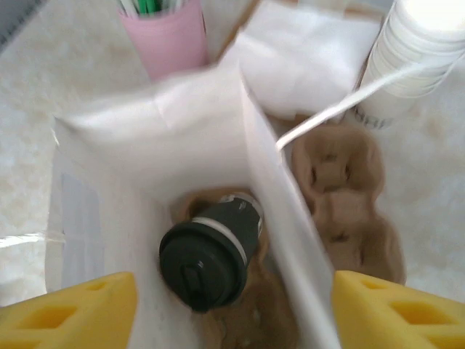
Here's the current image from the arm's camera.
Of the paper bag @ x=178, y=137 and the brown pulp tray @ x=338, y=170, nearest the camera position is the paper bag.
A gripper closing on the black lid @ x=202, y=270 needs an opening of about 85 mm.
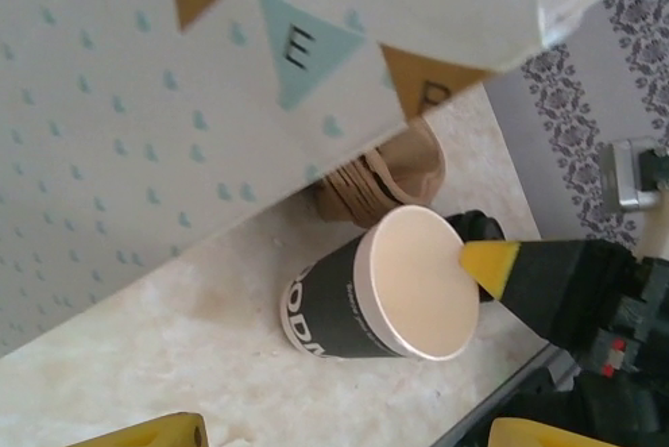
Of the cup @ x=394, y=293 and the gift bag @ x=139, y=80, nearest the camera position is the gift bag.
A gripper closing on the cup @ x=394, y=293 needs an opening of about 79 mm.
